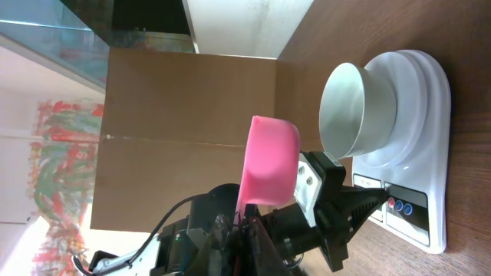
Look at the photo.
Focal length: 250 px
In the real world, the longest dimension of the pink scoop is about 3.9 centimetres.
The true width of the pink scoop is 2.4 centimetres.
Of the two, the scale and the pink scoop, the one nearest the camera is the pink scoop.
